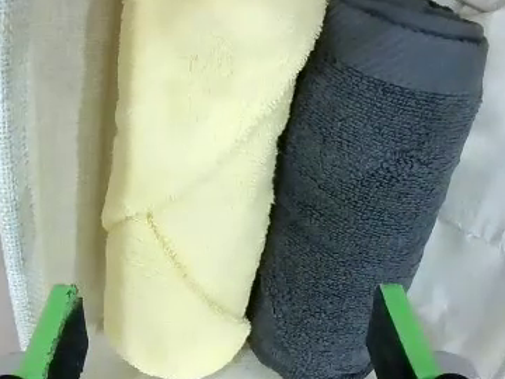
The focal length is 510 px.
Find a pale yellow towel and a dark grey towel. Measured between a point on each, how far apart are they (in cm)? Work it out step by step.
Pale yellow towel: pixel (206, 111), depth ~ 18.5 cm
Dark grey towel: pixel (373, 195), depth ~ 20.2 cm
Gap in the image plane ~ 7.4 cm
Depth gap = 20.2 - 18.5 = 1.7 cm
Distance = sqrt(gap in the image plane**2 + depth gap**2) = sqrt(7.4**2 + 1.7**2) = 7.6 cm
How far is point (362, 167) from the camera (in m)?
0.196
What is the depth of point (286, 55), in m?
0.178
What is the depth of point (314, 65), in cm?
19.3
